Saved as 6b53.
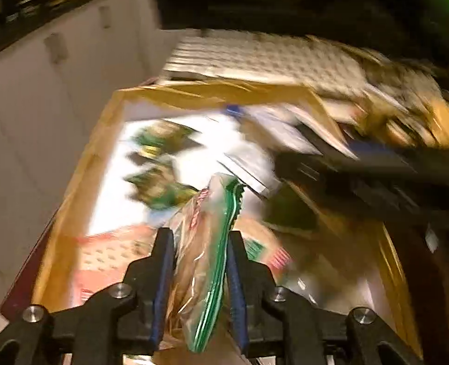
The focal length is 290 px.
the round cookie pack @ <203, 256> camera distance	4.3 inches
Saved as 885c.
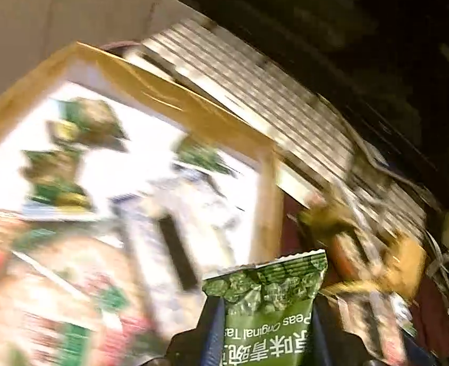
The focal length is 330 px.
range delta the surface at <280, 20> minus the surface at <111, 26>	-37.6 inches
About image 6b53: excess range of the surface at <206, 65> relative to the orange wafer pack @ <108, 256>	7.2 inches
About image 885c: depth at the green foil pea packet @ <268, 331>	4.1 inches
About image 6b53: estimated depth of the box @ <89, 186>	9.0 inches
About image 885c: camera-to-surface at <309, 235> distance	11.7 inches
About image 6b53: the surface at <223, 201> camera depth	4.9 inches
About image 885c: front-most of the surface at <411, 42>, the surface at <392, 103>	The surface at <411, 42>
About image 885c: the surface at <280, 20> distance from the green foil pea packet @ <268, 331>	15.2 inches
